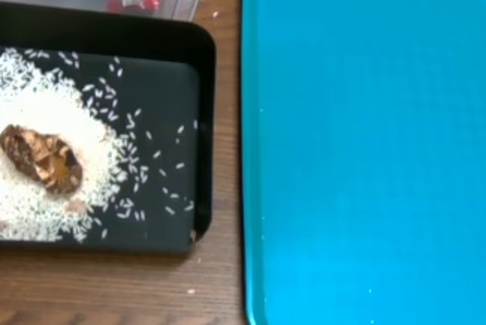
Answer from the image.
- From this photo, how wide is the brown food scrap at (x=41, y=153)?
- 3.4 centimeters
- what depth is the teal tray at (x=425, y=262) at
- 38.8 centimeters
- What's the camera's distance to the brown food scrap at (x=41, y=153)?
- 33.4 centimeters
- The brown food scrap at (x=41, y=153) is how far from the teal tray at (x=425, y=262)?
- 29.9 centimeters
